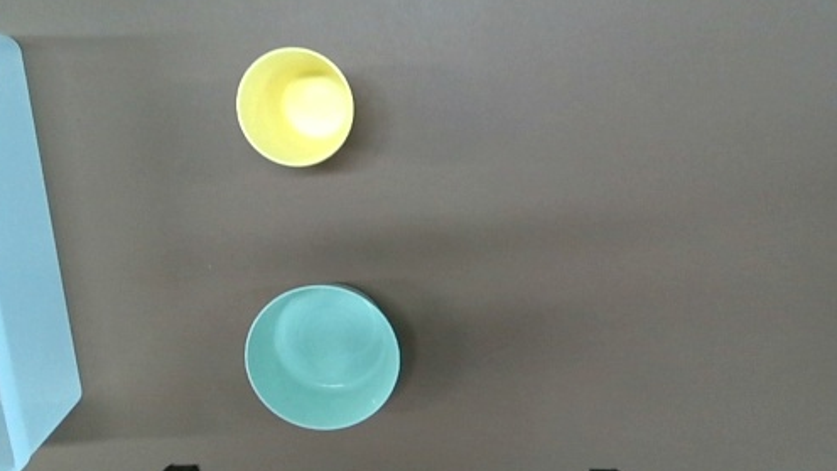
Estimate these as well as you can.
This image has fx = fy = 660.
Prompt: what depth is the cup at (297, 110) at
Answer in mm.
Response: 499 millimetres

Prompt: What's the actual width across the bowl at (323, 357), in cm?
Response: 12.4 centimetres

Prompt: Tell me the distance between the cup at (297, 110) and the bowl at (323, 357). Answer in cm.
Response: 20.6 centimetres

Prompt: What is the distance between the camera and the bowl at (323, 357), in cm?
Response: 55.4 centimetres

